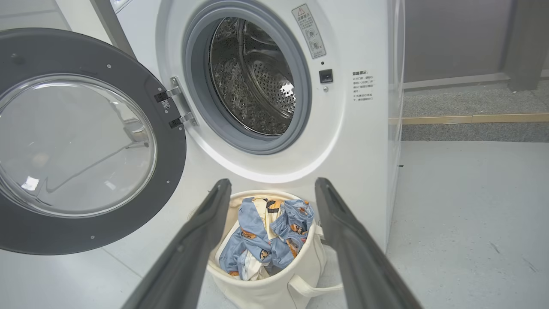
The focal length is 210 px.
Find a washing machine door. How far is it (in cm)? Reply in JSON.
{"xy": [171, 150], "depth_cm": 57.6}
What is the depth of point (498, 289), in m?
0.424
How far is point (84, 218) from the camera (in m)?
0.455
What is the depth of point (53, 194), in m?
0.412
